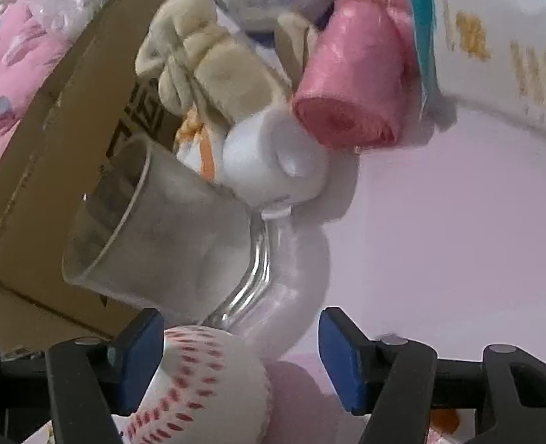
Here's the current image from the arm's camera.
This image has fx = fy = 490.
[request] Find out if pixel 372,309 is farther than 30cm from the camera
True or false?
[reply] False.
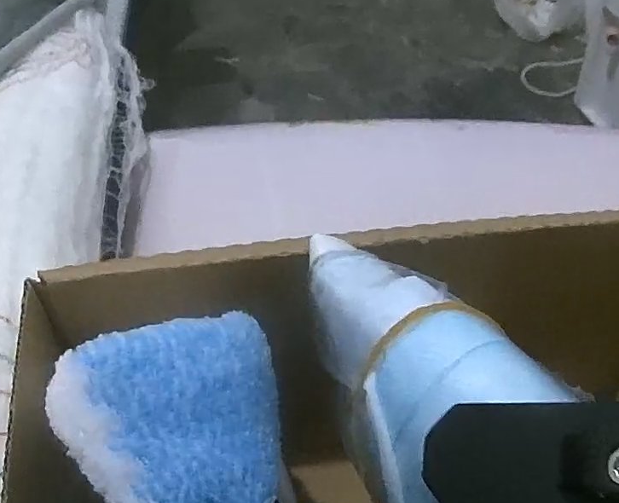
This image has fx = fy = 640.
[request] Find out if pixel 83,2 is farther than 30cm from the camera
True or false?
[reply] True.
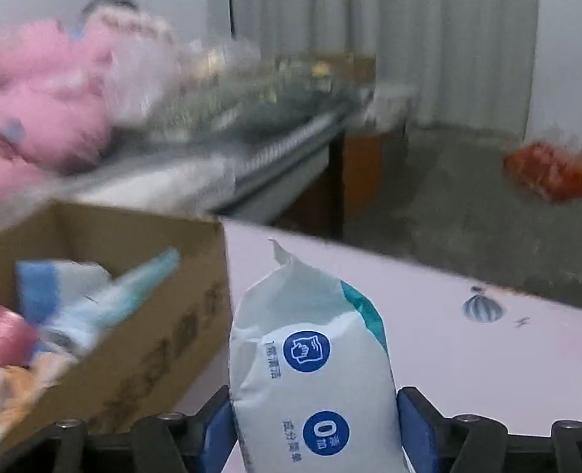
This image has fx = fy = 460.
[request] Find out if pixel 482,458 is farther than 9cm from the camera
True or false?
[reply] False.
